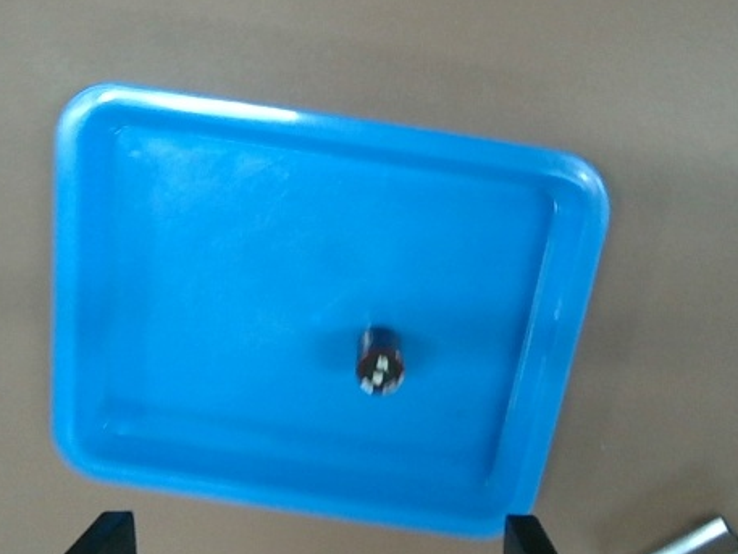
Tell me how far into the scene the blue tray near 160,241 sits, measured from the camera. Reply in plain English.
Somewhere near 408 millimetres.
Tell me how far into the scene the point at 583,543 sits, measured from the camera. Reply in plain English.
Somewhere near 460 millimetres.
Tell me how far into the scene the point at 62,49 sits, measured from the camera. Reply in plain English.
Somewhere near 381 millimetres.
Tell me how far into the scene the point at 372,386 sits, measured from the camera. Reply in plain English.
Somewhere near 379 millimetres.
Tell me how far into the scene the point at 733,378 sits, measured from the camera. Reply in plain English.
Somewhere near 432 millimetres.
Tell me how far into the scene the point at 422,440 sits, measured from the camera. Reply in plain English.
Somewhere near 441 millimetres.
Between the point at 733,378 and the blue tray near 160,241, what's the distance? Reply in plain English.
Roughly 401 millimetres in a straight line.
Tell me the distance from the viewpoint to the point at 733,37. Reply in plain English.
I'd estimate 383 millimetres.
